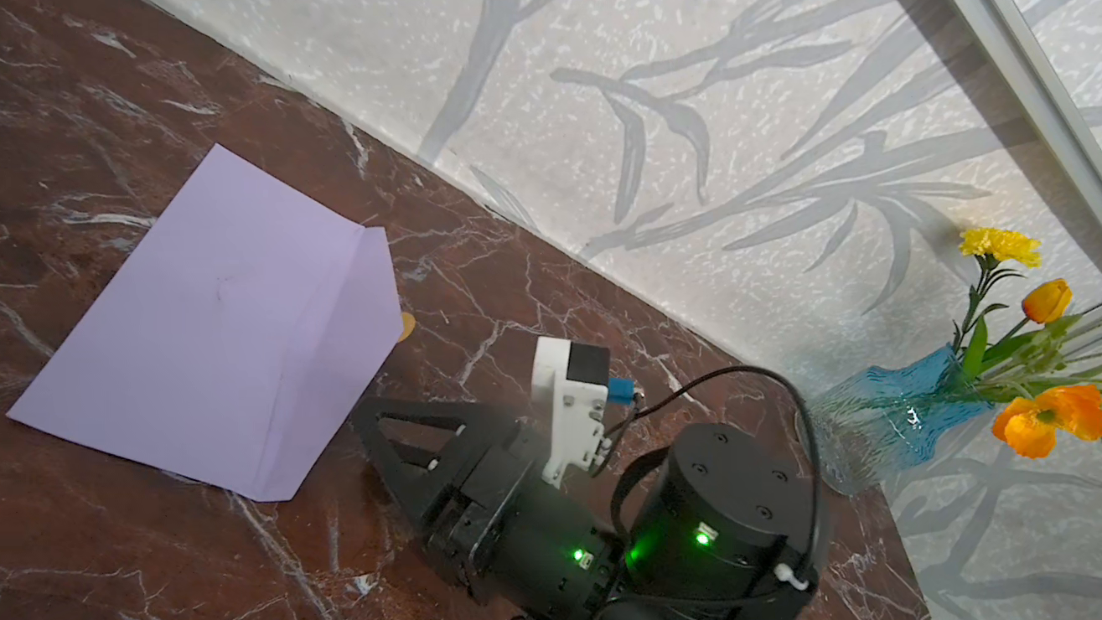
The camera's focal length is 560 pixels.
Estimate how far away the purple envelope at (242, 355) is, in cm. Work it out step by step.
Physical size: about 14.4 cm
Edges: (119, 271), (341, 422)
Apparent size = sqrt((341 - 119)^2 + (422 - 271)^2) = 268 px
Depth = focal length * physical size / apparent size = 560 * 14.4 / 268 = 30.1 cm
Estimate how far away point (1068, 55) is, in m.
0.519
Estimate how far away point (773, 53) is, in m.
0.514
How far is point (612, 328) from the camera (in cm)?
59.8
